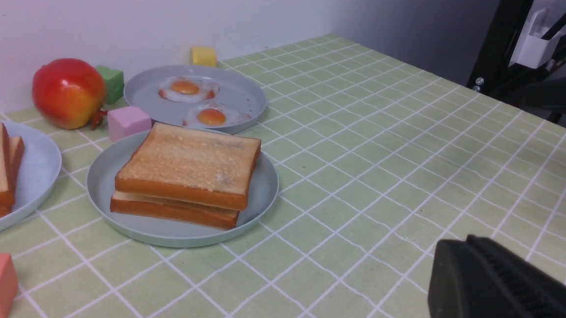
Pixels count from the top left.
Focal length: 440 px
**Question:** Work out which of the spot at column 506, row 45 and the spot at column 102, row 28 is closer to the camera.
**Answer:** The spot at column 102, row 28.

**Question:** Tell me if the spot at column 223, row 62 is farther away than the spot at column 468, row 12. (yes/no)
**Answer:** No.

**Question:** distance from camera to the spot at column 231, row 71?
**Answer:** 29.1 inches.

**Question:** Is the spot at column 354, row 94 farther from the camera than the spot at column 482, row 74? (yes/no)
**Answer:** No.

